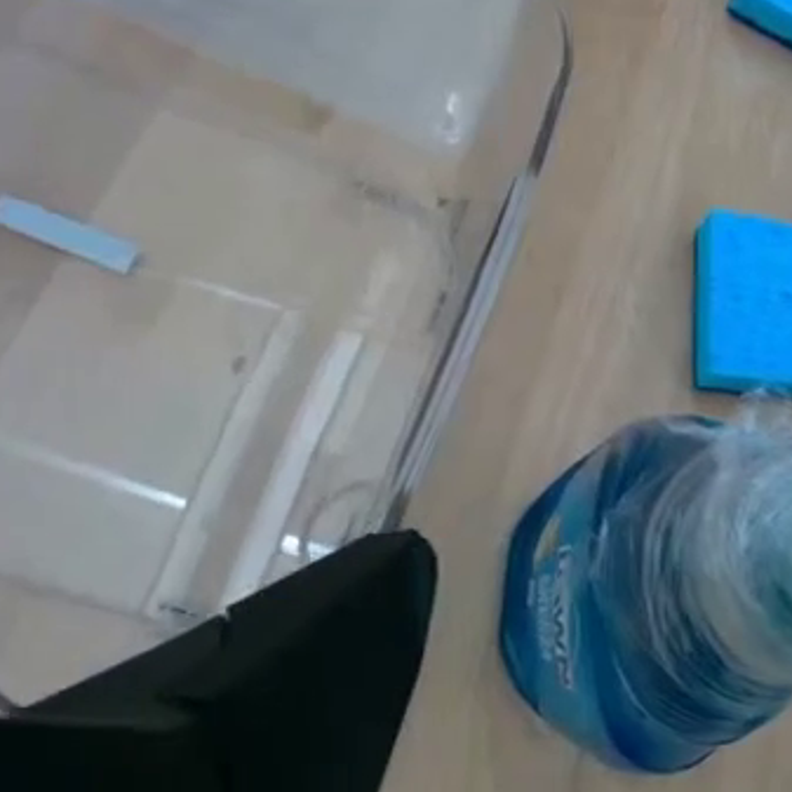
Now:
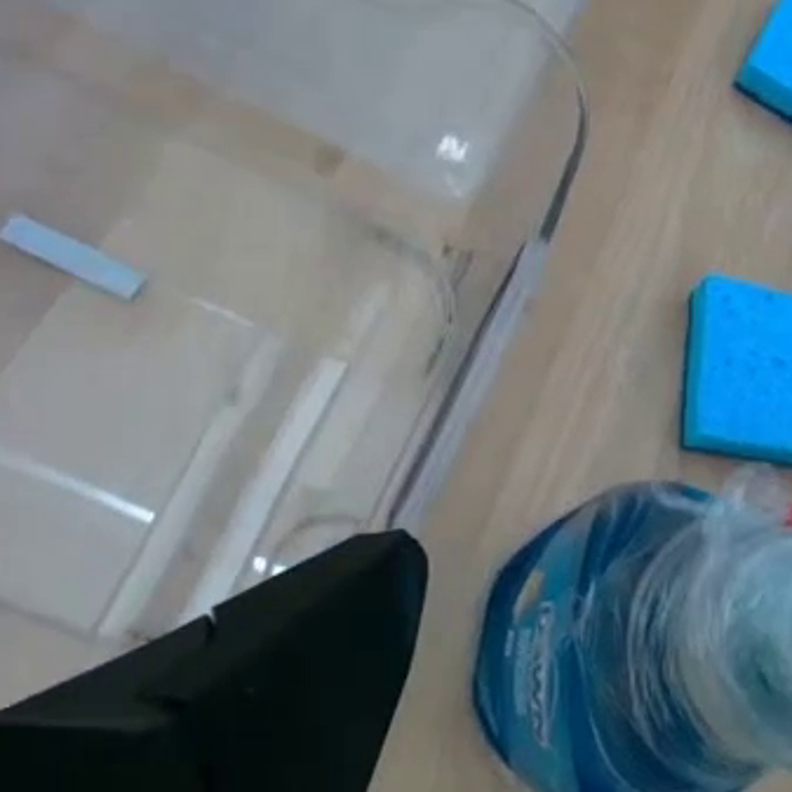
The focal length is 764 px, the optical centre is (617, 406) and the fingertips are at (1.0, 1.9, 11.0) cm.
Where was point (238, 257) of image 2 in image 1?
[229, 222]
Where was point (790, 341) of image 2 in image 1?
out of view
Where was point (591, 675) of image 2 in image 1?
[610, 613]
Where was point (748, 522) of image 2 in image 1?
[761, 442]
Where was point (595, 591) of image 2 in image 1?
[608, 526]
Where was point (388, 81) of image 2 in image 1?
[371, 31]
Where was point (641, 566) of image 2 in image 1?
[653, 495]
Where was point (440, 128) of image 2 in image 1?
[429, 78]
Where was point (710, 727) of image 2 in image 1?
[732, 651]
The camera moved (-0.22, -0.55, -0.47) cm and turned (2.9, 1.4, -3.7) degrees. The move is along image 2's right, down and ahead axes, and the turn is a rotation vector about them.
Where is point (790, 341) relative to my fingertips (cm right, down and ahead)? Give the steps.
Match in image 1: out of view, so can't triangulate
Estimated depth ≈ 27.6 cm
Right of the camera = (x - centre x) × depth / focal length = (790 - 617) × 27.6 / 764 = 6.2 cm
Down from the camera = (y - centre y) × depth / focal length = (341 - 406) × 27.6 / 764 = -2.3 cm
From the fingertips = (right, down, depth) - fingertips = (6.2, -2.3, 27.6) - (1.0, 1.9, 11.0) = (5.2, -4.2, 16.6) cm
Between the fingers? no
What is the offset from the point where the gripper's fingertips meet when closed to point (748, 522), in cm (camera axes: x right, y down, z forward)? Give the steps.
Match in image 1: (761, 442)
Lens distortion: small
Without the rotation = (761, 442) rotated by (-2.9, -1.4, 3.7) degrees = (738, 489)
Shift in y = 489 - 522 = -33 px
Pixels from centre = 489 - 406 = 83 px
Depth = (focal length × move down - pixels from centre × move ahead) / shift = (764 × (-0.55) - 83 × (-0.47)) / (-33) = (-420.2 - (-39.01)) / (-33) = -381.19 / (-33) = 11.6 cm
Right of the camera = (x - centre x) × depth / focal length = (748 - 617) × 11.6 / 764 = 2.0 cm
Down from the camera = (y - centre y) × depth / focal length = (522 - 406) × 11.6 / 764 = 1.8 cm
From the fingertips = (right, down, depth) - fingertips = (2.0, 1.8, 11.6) - (1.0, 1.9, 11.0) = (1.0, -0.1, 0.6) cm
Between the fingers? maybe
